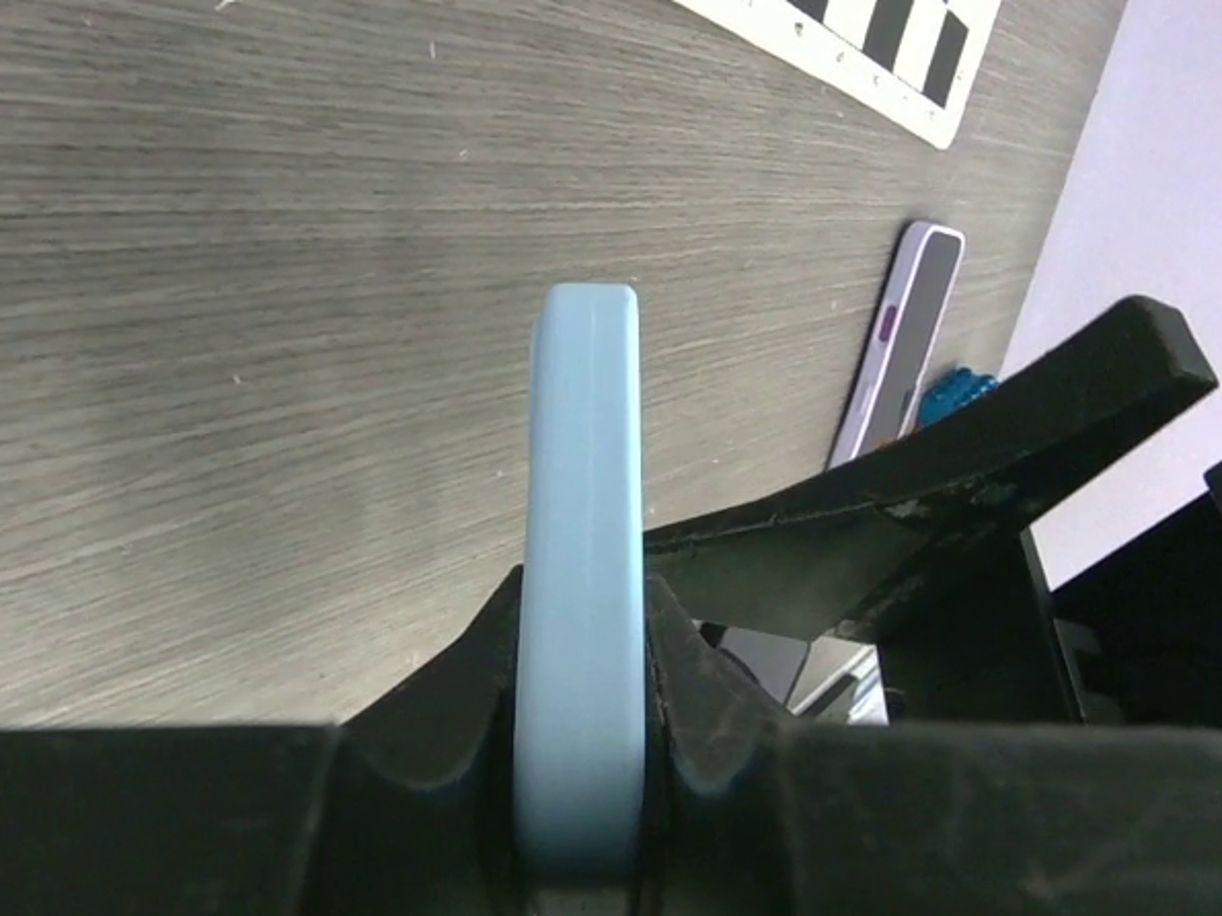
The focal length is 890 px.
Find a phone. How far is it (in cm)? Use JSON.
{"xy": [580, 726], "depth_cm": 7.9}
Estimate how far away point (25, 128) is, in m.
0.145
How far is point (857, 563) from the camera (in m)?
0.186
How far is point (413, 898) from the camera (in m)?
0.054
